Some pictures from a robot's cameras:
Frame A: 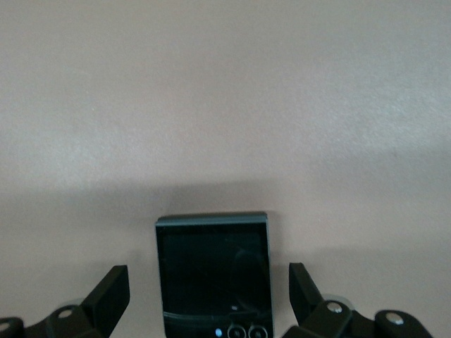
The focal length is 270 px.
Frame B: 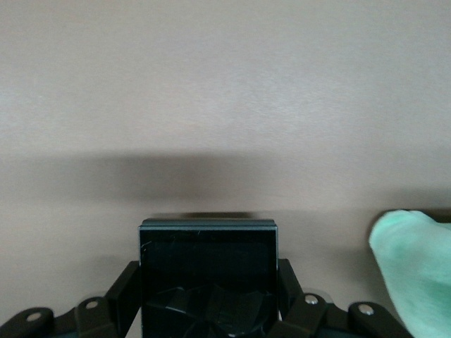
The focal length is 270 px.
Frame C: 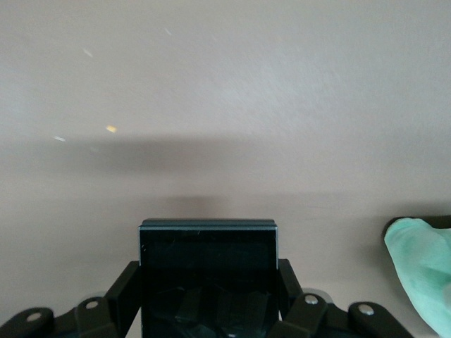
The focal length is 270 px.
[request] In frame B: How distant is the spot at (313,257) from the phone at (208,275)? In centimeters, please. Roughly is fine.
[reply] around 7 cm
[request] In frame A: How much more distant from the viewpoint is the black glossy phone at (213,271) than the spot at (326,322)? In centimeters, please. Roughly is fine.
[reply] around 7 cm
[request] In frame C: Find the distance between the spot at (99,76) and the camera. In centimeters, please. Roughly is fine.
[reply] around 22 cm
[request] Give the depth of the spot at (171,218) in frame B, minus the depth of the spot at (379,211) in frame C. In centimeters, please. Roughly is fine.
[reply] -7 cm
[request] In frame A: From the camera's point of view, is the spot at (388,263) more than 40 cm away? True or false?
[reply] false
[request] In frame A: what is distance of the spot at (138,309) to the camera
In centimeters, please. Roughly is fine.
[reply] around 19 cm
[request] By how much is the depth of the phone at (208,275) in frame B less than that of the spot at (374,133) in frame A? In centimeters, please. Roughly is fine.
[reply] 3 cm
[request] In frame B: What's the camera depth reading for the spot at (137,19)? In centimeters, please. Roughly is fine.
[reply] around 16 cm
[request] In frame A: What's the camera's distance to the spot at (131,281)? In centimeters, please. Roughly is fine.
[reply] around 19 cm
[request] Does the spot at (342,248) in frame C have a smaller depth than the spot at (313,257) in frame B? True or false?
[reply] false
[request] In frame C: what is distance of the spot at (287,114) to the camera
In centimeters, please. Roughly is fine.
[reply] around 23 cm
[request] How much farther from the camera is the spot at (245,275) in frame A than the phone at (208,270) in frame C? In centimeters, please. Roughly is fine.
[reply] 3 cm
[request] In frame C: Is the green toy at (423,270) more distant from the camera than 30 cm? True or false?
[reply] false
